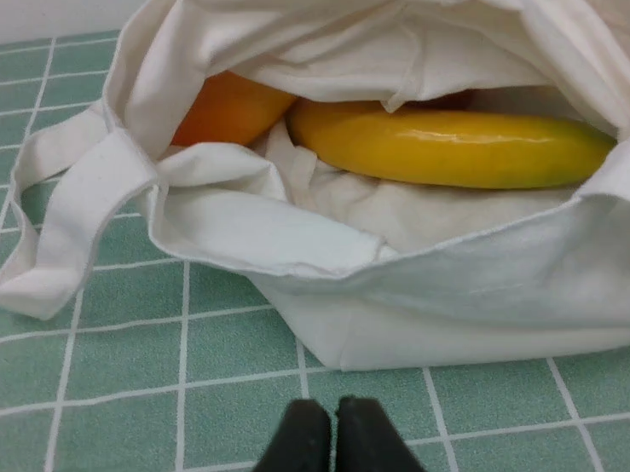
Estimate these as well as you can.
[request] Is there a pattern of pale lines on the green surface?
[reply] Yes, there is.
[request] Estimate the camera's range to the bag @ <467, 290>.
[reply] Somewhere near 24.5 cm.
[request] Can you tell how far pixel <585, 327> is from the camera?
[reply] Somewhere near 27.0 cm.
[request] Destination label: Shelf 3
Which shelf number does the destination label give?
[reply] The label gives shelf 3.
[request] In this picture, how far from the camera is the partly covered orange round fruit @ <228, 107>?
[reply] The depth is 35.3 cm.
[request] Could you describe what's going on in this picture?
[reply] A white cloth bag lies open on a green surface crossed by pale grid lines. Inside it are a long yellow item and a rounded orange one, both partly covered by the fabric. The dark tips of a gripper show at the bottom edge.
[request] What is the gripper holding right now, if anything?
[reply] Nothing, it looks empty.
